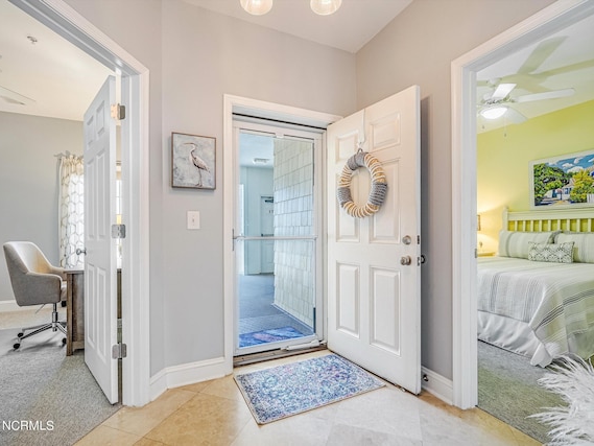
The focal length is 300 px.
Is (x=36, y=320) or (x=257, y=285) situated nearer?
(x=257, y=285)

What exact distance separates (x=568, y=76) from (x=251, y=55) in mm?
3331

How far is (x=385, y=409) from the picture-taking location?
178 cm

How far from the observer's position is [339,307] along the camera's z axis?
2.54 meters

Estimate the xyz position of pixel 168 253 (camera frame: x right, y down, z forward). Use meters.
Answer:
(-0.87, 0.20, 2.05)

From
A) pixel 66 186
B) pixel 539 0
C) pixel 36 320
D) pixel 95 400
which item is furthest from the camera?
pixel 66 186

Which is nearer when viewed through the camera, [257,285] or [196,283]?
[196,283]

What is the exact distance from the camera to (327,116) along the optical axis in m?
2.64

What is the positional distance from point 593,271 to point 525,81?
2052mm

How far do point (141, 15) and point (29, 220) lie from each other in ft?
12.3

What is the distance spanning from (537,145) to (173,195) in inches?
194

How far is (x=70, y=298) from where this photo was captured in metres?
2.57

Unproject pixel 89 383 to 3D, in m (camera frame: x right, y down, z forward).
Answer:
(-1.43, 1.11, 2.08)

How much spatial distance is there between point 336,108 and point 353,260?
1.36 metres

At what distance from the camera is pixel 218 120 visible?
7.27 feet

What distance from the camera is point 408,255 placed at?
1.95 metres

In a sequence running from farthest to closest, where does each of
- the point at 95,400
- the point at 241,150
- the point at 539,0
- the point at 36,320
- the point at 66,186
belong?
the point at 66,186
the point at 36,320
the point at 241,150
the point at 95,400
the point at 539,0

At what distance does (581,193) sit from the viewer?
12.9 ft

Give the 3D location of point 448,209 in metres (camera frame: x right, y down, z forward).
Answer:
(0.95, -0.09, 1.91)

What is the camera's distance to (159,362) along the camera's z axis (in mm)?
1970

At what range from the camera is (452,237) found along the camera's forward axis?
1.87 m

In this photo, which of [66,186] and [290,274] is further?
[66,186]

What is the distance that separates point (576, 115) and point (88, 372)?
6.01 metres
